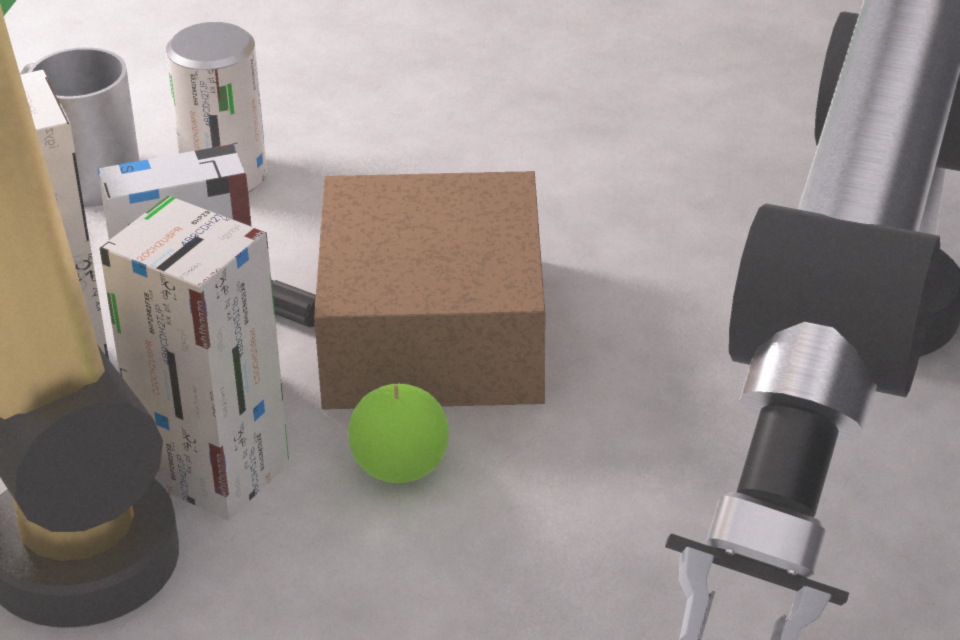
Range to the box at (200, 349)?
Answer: 1.19 m
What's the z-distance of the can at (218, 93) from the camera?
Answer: 1.49 m
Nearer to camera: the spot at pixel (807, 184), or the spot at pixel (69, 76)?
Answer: the spot at pixel (807, 184)
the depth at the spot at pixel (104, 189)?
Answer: 1.24 m
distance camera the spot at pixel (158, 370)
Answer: 1.22 m
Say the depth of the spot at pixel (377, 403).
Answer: 1.27 m
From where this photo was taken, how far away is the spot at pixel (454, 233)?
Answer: 1.38 m
